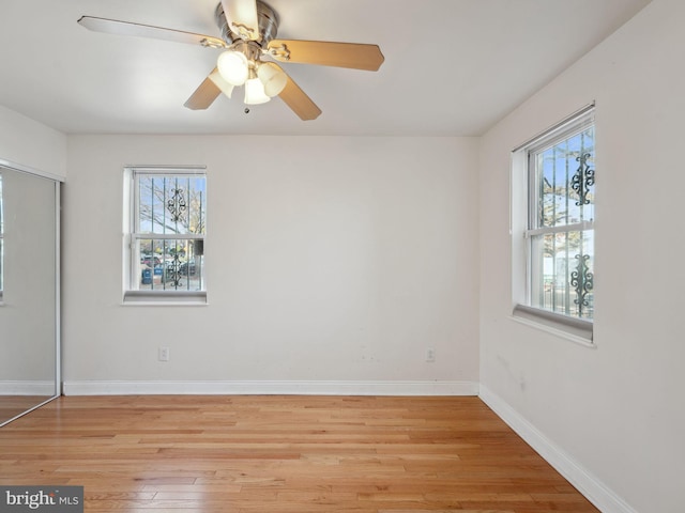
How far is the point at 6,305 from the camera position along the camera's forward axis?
104 inches

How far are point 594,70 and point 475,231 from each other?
61.4 inches

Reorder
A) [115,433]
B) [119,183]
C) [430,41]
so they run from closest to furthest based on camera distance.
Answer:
[430,41]
[115,433]
[119,183]

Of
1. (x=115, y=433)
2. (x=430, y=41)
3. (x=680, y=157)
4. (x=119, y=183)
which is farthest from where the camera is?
(x=119, y=183)

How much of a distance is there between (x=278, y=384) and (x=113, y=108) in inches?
102

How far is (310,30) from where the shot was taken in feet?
5.36

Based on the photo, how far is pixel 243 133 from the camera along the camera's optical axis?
3.08 m

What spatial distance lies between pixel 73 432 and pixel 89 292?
121cm

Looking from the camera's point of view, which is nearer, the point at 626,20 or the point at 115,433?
the point at 626,20

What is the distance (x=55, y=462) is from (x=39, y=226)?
1.88 metres

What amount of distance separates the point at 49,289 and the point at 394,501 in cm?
322

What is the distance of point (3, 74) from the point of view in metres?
2.05

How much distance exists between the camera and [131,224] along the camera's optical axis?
10.7ft

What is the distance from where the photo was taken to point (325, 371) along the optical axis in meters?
3.17

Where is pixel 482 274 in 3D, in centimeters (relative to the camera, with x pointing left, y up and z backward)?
(-127, -16, -312)

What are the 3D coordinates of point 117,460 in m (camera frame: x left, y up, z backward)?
(1.40, -1.27, -2.14)

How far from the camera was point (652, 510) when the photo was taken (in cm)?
147

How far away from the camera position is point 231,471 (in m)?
2.03

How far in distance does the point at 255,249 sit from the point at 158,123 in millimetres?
1302

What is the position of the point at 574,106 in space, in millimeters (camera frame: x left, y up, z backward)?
(-1326, 861, -1969)

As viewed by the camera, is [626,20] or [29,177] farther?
[29,177]

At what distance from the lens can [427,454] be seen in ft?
7.27

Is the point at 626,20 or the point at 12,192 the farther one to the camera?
the point at 12,192
